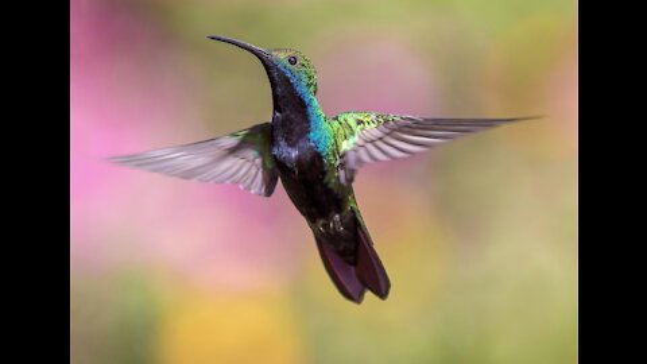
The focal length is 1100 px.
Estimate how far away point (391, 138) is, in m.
0.390
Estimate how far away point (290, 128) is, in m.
0.382
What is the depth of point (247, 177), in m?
0.418
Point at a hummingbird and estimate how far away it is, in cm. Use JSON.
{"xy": [313, 161], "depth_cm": 39.1}
